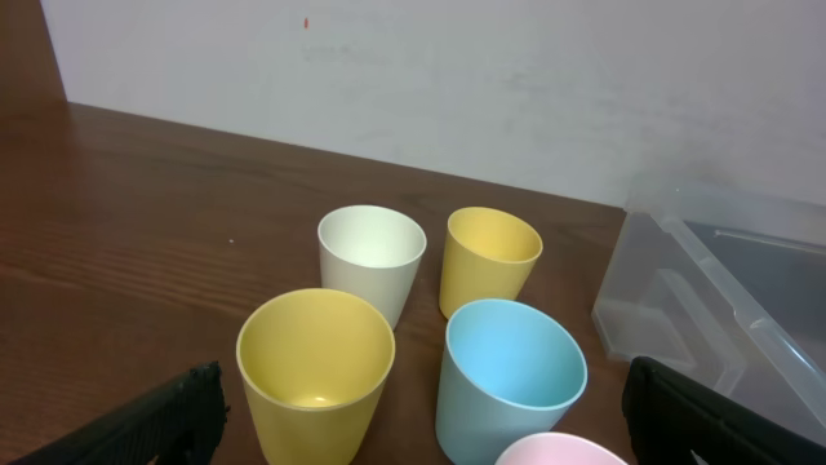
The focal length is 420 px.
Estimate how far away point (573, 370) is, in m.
0.231
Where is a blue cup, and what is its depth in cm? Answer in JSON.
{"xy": [514, 368], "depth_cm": 27.1}
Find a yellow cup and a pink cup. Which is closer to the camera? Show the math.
Yellow cup: at (494, 243), depth ~ 35.8 cm
Pink cup: at (549, 443), depth ~ 20.1 cm
Comparison: 20.1 < 35.8
Answer: pink cup
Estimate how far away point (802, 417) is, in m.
0.155
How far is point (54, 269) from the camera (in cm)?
32.9
